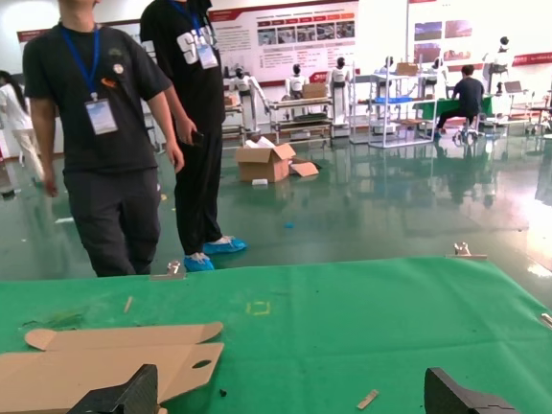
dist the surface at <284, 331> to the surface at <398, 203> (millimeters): 3099
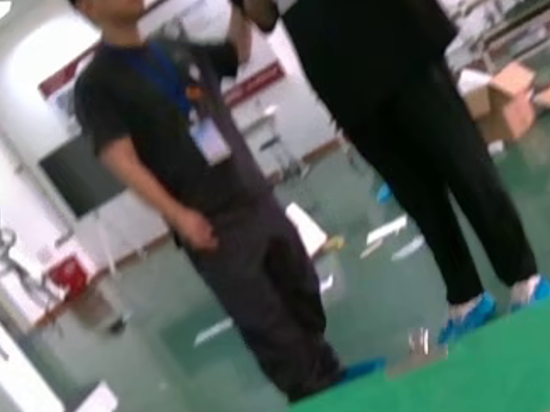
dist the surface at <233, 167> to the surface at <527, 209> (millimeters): 1763
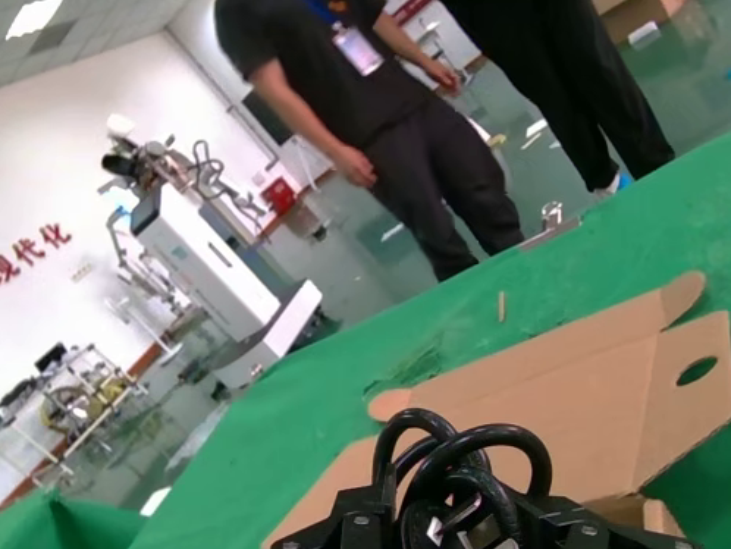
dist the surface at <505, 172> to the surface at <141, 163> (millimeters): 1992
